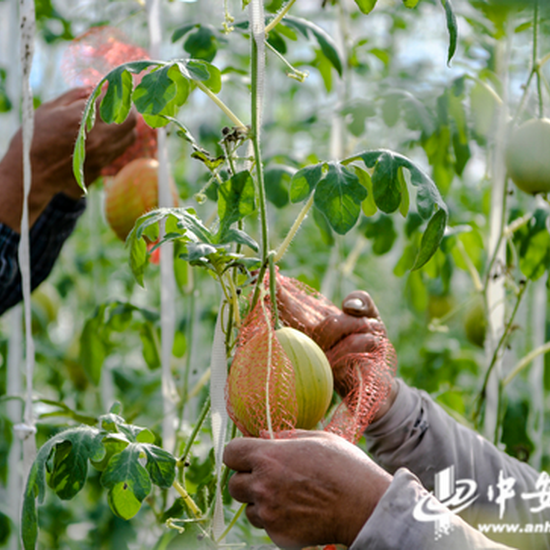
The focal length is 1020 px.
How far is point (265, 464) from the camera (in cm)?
95.7
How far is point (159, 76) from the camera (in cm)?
94.4
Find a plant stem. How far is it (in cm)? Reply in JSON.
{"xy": [261, 170], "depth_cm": 96.0}
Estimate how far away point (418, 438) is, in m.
1.311
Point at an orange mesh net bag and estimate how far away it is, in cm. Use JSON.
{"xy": [284, 379], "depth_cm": 97.3}
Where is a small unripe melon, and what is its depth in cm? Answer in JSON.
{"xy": [303, 382], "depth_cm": 98.0}
